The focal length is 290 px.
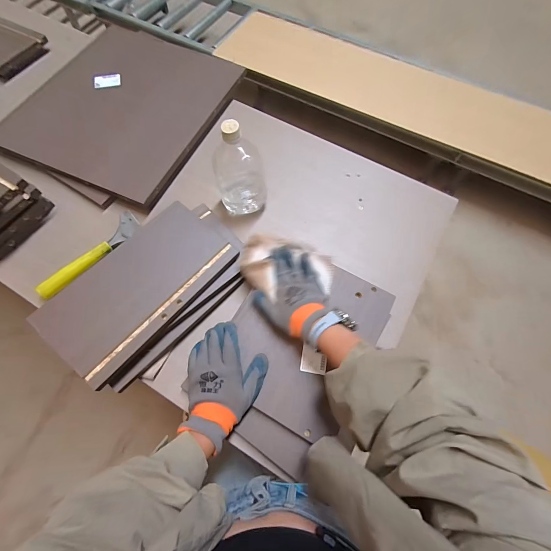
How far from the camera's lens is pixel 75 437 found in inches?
50.47

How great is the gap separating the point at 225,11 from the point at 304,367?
2572mm

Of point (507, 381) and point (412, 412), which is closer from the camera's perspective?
point (412, 412)

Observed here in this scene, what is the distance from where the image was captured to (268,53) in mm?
1962

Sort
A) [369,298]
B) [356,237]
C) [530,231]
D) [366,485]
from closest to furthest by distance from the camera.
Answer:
[366,485] < [369,298] < [356,237] < [530,231]

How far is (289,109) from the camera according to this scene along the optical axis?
1795 mm

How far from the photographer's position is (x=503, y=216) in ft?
5.47

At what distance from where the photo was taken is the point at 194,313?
508 mm

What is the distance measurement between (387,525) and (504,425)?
63.40 inches

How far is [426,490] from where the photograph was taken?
229mm

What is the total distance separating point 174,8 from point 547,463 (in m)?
3.50

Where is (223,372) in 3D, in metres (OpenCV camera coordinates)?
(-0.076, 0.142, 0.429)

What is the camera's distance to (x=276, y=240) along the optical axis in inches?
21.07

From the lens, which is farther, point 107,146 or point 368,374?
point 107,146

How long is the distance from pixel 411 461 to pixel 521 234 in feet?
6.35

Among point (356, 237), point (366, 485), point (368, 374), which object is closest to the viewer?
point (366, 485)

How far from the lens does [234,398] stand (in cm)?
41.8

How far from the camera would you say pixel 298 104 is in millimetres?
1773

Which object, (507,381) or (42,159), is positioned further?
(507,381)

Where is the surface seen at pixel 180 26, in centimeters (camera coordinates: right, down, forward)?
(-69.8, -182.3, 214.4)

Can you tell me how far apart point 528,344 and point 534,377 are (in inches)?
5.97

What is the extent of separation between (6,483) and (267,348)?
144.9 cm

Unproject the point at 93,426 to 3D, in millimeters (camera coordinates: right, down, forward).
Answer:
(-816, 676, 1313)
